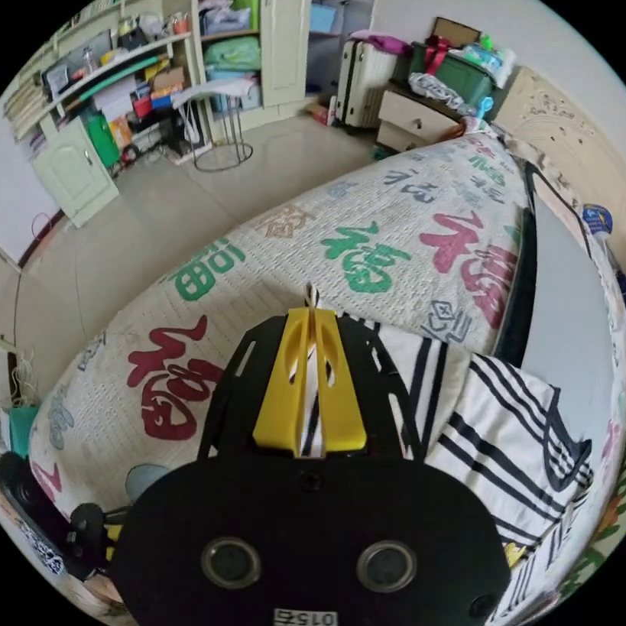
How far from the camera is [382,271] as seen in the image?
31.5 centimetres

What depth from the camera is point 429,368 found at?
0.778 ft

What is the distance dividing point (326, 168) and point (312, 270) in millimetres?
1659

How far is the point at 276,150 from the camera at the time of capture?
165.0 centimetres

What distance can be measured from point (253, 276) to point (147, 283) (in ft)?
3.742

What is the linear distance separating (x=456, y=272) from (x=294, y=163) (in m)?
1.728

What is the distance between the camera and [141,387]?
21.4cm

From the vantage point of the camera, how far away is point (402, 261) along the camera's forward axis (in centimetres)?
32.8

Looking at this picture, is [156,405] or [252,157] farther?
[252,157]

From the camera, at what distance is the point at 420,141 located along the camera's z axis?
120.0 centimetres

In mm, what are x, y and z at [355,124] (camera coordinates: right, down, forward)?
(452, -1993, 1758)

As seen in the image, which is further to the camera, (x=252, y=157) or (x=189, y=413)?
(x=252, y=157)

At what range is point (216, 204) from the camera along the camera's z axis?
4.256ft

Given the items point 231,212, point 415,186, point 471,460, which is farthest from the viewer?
point 231,212

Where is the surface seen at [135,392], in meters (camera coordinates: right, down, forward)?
(-0.230, 0.102, 0.210)

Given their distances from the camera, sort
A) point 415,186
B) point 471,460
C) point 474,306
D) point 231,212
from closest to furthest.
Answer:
point 471,460 < point 474,306 < point 415,186 < point 231,212

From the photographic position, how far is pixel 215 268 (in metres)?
0.297

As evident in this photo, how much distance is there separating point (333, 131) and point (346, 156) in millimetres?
689

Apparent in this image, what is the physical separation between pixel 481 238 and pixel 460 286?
0.634 ft

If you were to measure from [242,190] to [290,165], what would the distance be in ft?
1.613

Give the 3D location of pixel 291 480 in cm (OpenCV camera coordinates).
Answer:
(-0.5, 4.3, 4.5)

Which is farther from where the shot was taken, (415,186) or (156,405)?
(415,186)

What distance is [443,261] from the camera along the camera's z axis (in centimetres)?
33.9
